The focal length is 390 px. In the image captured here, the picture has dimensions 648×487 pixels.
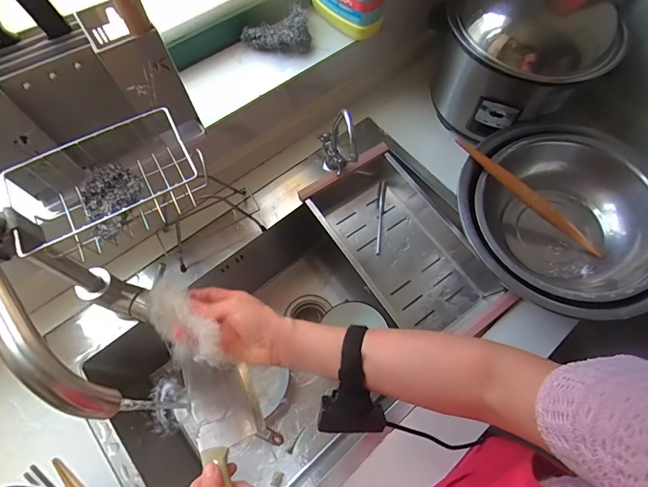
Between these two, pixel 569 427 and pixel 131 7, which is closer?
pixel 569 427

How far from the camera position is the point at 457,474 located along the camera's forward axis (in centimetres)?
48.6

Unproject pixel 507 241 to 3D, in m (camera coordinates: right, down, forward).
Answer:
(0.331, -0.004, 0.675)

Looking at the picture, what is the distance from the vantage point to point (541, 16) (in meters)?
0.561

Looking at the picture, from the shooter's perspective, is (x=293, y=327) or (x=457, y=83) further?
(x=457, y=83)

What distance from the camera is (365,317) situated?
2.462ft

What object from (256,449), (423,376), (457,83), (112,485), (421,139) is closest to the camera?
(423,376)

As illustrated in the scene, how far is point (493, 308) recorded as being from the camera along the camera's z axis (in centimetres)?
62.1

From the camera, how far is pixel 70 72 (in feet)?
1.428

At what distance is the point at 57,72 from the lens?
1.409ft

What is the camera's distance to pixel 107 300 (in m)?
0.584

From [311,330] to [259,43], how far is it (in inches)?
19.69

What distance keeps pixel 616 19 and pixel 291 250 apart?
825 millimetres

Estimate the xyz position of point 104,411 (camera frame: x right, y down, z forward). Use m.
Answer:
(-0.168, 0.128, 0.323)

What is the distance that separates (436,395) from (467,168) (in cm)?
37.9

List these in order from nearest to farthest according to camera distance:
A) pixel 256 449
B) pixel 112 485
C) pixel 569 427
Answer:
pixel 569 427 → pixel 112 485 → pixel 256 449

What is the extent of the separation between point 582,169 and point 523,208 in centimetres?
11.5

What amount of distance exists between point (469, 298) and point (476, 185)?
21.4cm

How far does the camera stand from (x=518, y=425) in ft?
1.113

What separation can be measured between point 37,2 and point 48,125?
12.9 cm

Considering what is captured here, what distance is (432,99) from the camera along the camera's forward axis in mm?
772

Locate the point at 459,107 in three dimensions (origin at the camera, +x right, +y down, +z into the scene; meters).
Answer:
(0.258, -0.258, 0.703)

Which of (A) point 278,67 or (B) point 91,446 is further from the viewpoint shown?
(A) point 278,67
